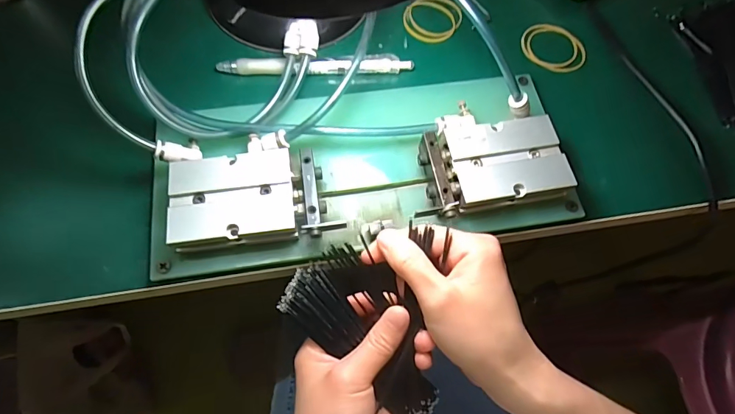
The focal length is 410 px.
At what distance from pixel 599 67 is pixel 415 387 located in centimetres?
28.6

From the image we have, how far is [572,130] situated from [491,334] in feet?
0.595

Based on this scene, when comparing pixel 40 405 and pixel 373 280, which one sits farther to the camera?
pixel 40 405

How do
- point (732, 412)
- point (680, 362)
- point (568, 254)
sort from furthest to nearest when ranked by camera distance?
point (568, 254), point (680, 362), point (732, 412)

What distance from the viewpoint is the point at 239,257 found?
0.843 feet

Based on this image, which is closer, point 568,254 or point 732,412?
point 732,412

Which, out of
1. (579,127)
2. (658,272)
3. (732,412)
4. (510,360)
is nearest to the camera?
(510,360)

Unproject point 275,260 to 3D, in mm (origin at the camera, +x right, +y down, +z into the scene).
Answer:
(-58, 34, 256)

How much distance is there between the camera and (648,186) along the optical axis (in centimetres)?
29.2

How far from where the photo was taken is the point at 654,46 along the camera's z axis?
1.134ft

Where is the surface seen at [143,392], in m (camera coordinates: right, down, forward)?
(-0.462, 0.383, 0.843)

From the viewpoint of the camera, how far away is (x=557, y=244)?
0.891 meters

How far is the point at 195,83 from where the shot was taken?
307 mm

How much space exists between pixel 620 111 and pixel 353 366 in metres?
0.273

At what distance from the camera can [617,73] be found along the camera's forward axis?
0.327m

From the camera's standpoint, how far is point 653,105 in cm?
30.9

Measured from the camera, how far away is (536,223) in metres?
0.276

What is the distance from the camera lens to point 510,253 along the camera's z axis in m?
0.940

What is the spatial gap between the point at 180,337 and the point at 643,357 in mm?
988

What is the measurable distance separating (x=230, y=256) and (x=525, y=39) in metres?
0.290

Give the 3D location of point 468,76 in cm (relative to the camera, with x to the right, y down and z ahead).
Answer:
(7.9, -10.1, 31.8)

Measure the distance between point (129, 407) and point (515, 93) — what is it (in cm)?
89.2

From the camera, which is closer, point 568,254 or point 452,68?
point 452,68
